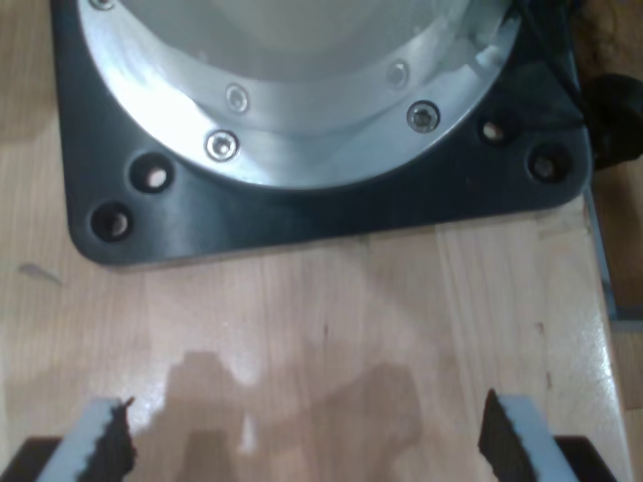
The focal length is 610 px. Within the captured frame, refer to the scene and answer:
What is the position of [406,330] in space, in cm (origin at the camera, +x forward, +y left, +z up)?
(17.0, -2.3, -2.4)

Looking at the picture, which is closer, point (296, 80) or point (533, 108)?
point (296, 80)

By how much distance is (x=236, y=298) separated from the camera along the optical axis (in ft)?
0.566

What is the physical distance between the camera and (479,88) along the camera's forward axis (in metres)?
0.161

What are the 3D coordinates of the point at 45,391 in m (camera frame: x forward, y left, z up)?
(0.171, 0.077, -0.040)

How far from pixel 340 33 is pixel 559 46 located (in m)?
0.076

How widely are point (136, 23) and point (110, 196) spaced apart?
0.047m

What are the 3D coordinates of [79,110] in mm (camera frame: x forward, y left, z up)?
(174, 68, 38)

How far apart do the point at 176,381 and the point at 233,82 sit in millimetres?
82

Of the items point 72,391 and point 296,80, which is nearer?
point 296,80

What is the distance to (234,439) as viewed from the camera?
16.8 centimetres

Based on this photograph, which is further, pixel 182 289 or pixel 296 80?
pixel 182 289

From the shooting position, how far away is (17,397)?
0.171m

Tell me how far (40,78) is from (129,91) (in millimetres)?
38

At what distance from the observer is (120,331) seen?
173 millimetres

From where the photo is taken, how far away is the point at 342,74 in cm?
14.8

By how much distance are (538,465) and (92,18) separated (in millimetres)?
152

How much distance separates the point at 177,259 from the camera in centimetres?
17.4

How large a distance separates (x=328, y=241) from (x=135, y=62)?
0.070m

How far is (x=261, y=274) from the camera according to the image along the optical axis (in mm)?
173

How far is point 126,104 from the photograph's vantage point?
0.534 feet
